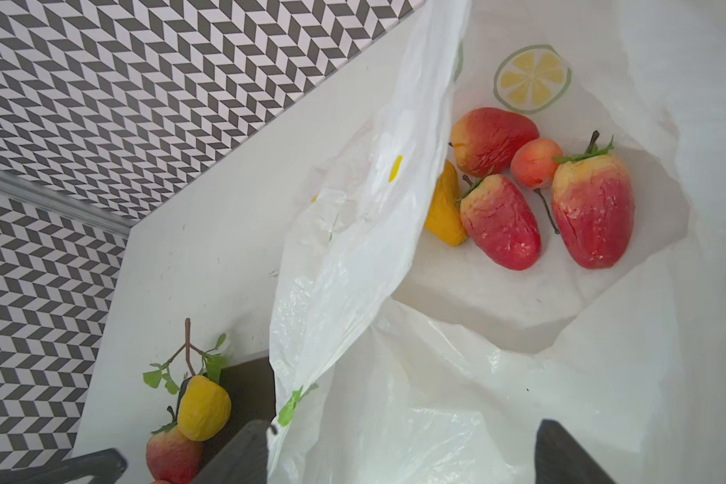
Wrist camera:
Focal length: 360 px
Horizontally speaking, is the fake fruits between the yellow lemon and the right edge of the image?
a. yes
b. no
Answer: a
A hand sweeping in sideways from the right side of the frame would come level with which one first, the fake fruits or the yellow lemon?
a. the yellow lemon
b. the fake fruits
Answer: b
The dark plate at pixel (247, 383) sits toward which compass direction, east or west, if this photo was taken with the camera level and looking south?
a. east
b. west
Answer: a
